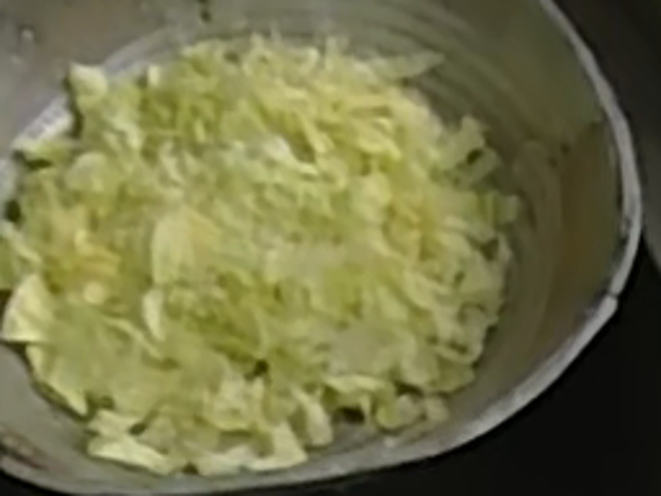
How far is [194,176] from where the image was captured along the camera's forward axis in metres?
1.142

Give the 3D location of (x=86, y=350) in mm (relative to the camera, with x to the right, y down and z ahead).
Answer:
(-167, 70, 1095)

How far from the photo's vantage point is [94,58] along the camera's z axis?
120.8 cm

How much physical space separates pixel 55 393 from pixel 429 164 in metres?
0.318

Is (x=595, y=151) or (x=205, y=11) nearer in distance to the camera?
(x=595, y=151)

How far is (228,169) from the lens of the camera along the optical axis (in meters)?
1.123

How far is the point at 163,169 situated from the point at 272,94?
12.0 centimetres

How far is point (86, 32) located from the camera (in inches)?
46.71

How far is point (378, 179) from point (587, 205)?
0.150m

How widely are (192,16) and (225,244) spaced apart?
21.7 cm

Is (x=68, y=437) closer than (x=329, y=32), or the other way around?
(x=68, y=437)

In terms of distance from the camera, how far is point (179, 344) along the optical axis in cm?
106.9

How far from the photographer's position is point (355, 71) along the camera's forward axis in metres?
1.205

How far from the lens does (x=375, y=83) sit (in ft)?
3.948

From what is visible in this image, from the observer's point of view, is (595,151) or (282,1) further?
(282,1)

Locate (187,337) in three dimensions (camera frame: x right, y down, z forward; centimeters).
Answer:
(-9.6, 6.0, 107.1)

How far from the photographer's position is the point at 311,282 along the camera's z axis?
1.087 meters

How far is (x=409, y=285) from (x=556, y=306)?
0.346 feet

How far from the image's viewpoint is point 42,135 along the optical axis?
46.77 inches

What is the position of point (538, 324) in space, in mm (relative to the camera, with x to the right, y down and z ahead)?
(141, 52, 1083)

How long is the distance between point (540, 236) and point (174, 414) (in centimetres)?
28.6
